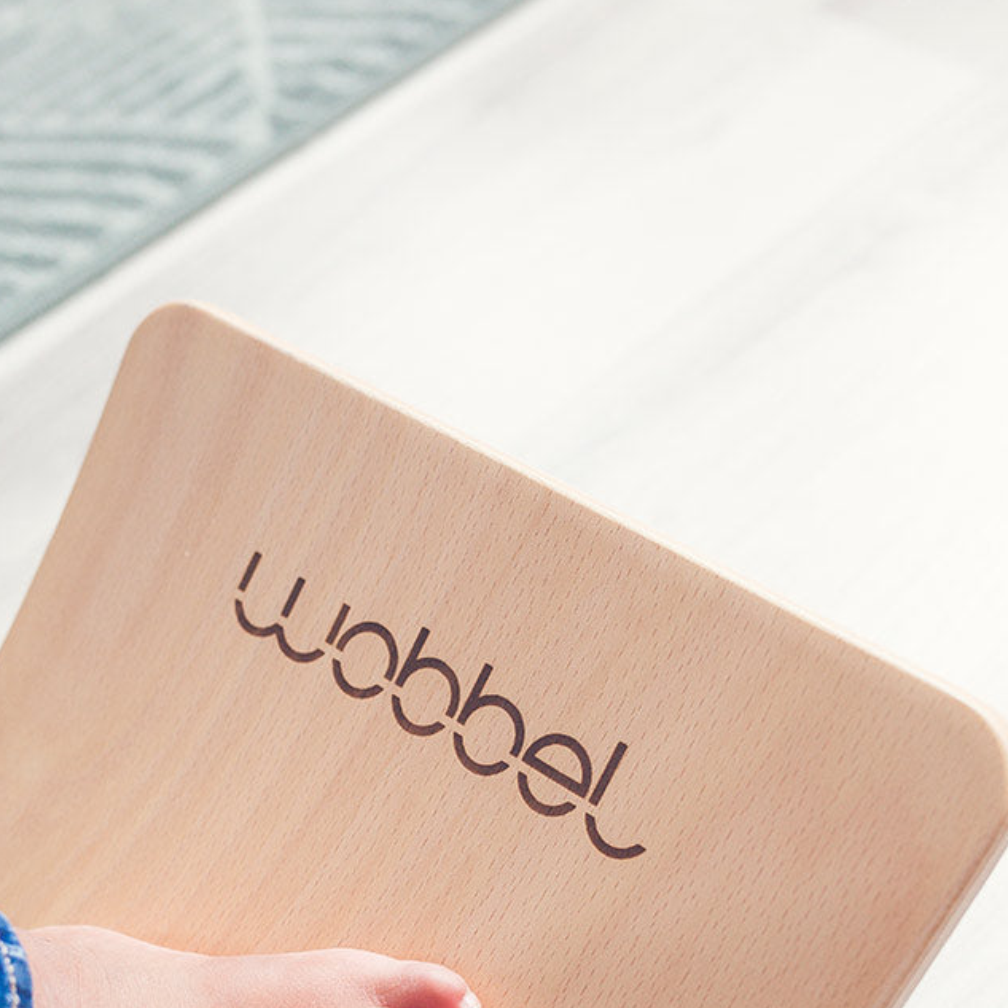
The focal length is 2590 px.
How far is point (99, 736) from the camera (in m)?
0.830
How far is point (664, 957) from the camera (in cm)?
71.9
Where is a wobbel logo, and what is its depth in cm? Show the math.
Pixel: (453, 709)
Opposite edges: (239, 583), (644, 846)
Size in pixels = √((644 - 239)² + (846 - 583)²) = 483 px
Physical size ≈ 14.3 cm
Depth = focal length × physical size / size in pixels = 2590 × 14.3 / 483 = 76.7 cm
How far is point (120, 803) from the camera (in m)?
0.820
